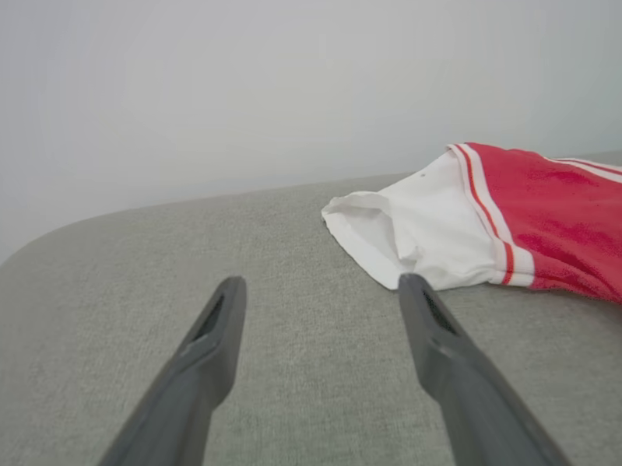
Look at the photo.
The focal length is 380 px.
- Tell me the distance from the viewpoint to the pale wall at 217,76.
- 17.4 inches
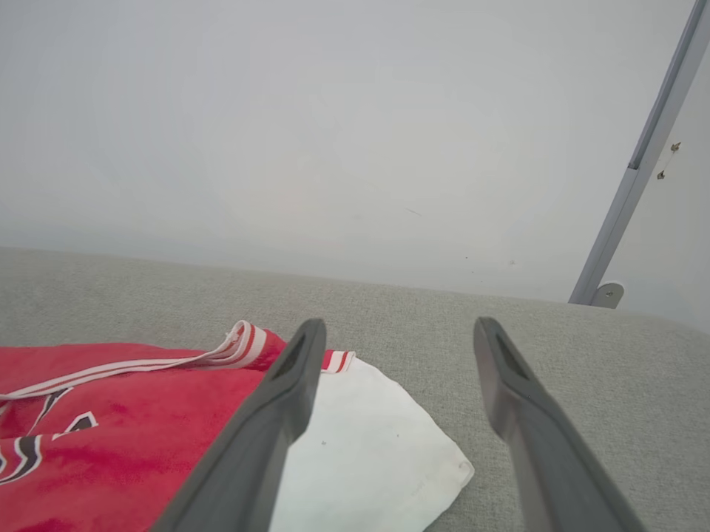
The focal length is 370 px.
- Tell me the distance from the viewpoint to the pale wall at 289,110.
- 17.1 inches
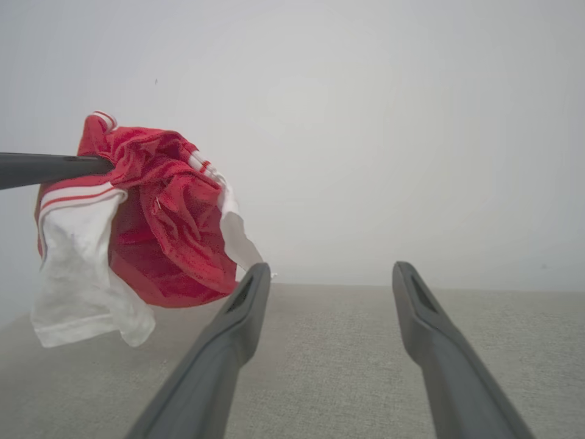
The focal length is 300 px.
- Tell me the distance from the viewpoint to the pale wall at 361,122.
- 18.6 inches
